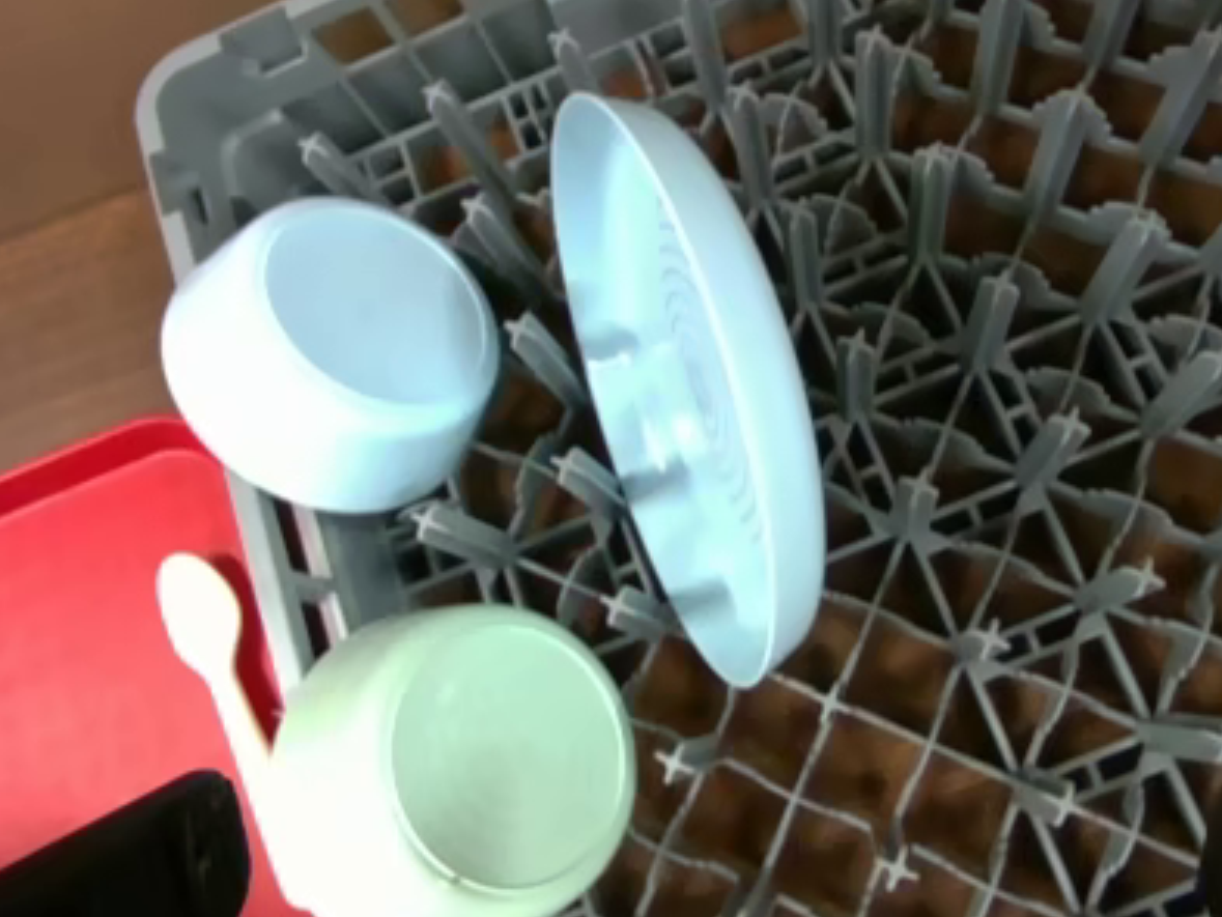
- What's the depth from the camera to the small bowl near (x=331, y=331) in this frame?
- ~33.7 cm
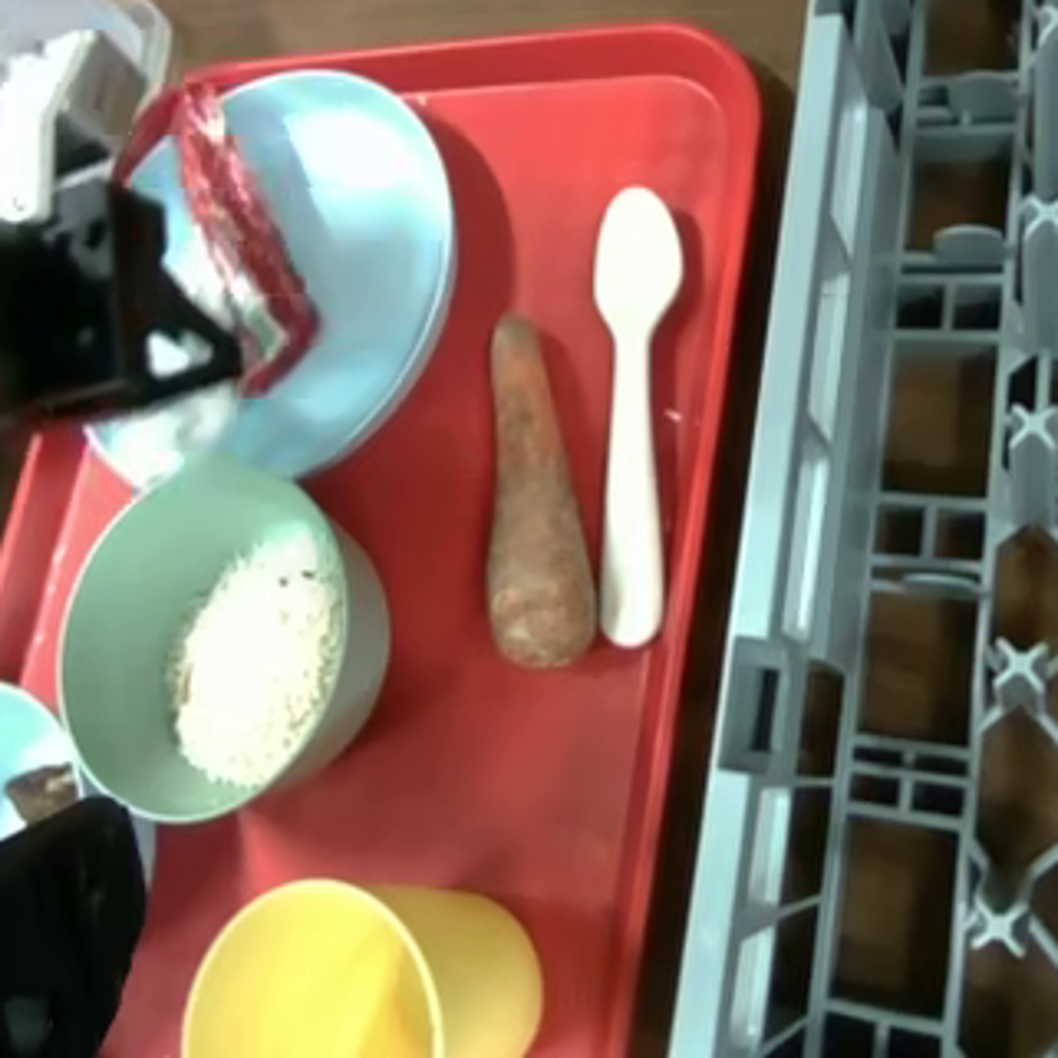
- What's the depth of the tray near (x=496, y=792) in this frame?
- ~35.4 cm
